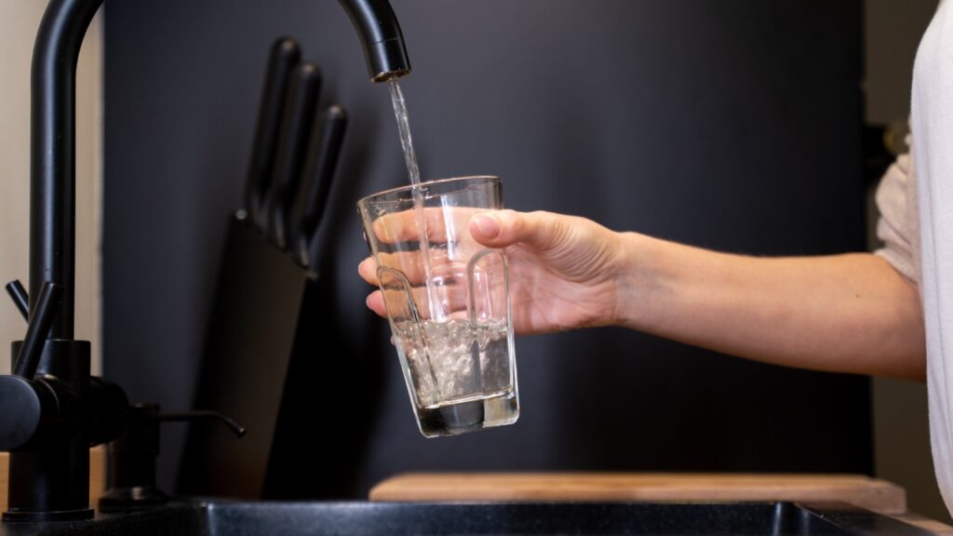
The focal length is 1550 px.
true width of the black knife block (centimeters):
12
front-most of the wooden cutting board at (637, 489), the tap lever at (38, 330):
tap lever
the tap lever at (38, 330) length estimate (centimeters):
5
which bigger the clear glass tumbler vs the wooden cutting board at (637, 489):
wooden cutting board
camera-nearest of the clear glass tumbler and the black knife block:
clear glass tumbler
